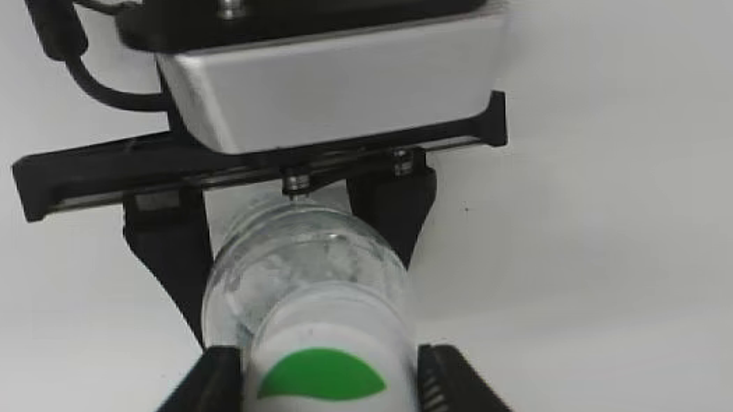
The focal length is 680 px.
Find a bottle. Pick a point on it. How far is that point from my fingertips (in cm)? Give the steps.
Where the fingertips would meet: at (332, 397), depth ≈ 12.1 cm
Bottle: at (293, 247), depth ≈ 16.5 cm
Forward = object depth − fingertip depth = 16.5 − 12.1 = 4.4 cm
Right of the fingertips ≈ -1.0 cm
Down from the fingertips ≈ -2.7 cm
Distance = √(forward² + right² + down²) = √(4.4² + (-1.0)² + (-2.7)²) = 5.3 cm
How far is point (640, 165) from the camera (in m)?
0.297
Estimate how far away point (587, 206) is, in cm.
29.5
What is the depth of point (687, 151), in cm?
29.9
